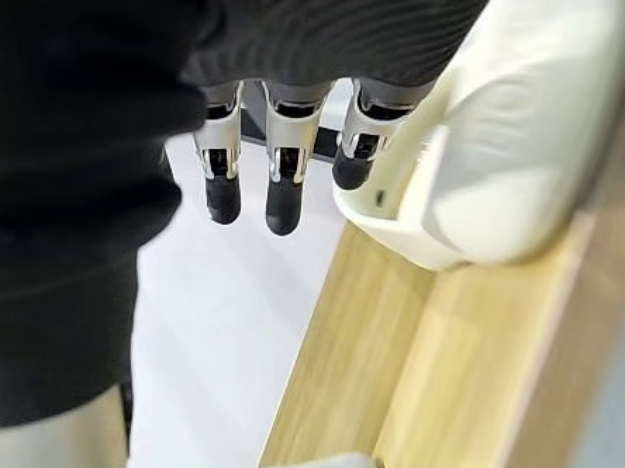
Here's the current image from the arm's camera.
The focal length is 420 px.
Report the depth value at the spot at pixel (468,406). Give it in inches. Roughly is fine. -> 7 in
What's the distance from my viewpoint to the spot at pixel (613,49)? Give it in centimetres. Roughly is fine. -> 14 cm
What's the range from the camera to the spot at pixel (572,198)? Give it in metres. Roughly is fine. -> 0.15 m
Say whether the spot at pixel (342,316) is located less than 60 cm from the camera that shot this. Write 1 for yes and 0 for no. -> 1
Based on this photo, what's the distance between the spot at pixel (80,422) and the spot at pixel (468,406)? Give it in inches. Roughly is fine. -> 6 in
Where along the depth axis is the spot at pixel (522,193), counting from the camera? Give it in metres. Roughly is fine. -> 0.16 m
